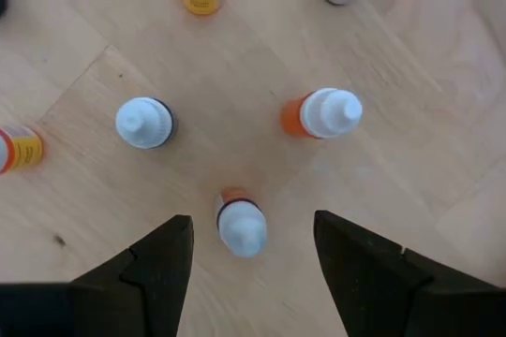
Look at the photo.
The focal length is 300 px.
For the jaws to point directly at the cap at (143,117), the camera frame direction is up.
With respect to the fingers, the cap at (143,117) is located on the left.
